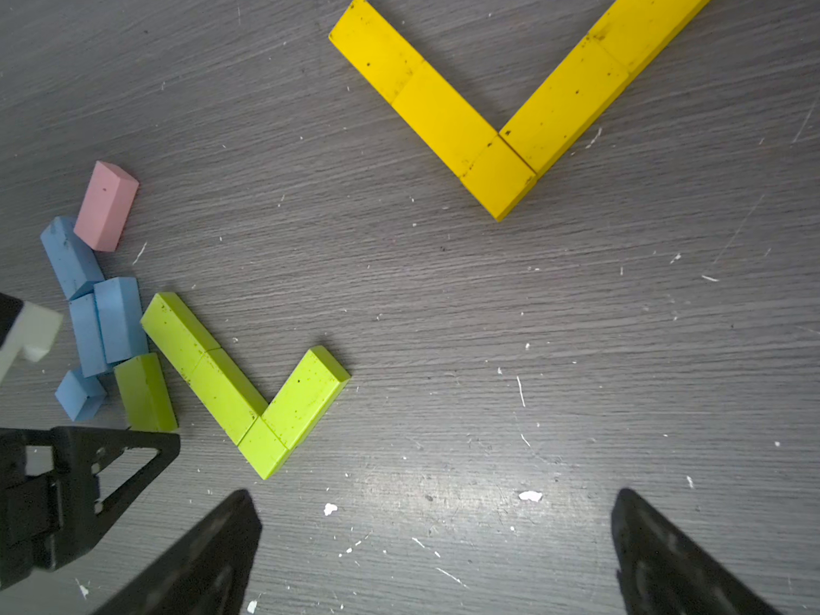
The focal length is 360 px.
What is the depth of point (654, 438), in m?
0.191
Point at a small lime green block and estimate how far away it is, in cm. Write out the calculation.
Pixel: (138, 373)
Edge pixels: (123, 402), (166, 390)
Size in pixels = √((166 - 123)² + (402 - 390)²) = 45 px
Actual size ≈ 3.3 cm
Distance = focal length × actual size / size in pixels = 360 × 3.3 / 45 = 26.4 cm
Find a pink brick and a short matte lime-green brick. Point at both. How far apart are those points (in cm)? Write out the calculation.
Pink brick: at (112, 185), depth ≈ 28.6 cm
Short matte lime-green brick: at (181, 337), depth ≈ 26.9 cm
Offset in the image plane ≈ 12.9 cm
Depth offset = 28.6 - 26.9 = 1.7 cm
Straight-line distance = √(offset in the image plane² + depth offset²) = √(12.9² + 1.7²) = 13.0 cm
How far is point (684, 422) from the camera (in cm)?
18.6
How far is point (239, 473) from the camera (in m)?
0.277
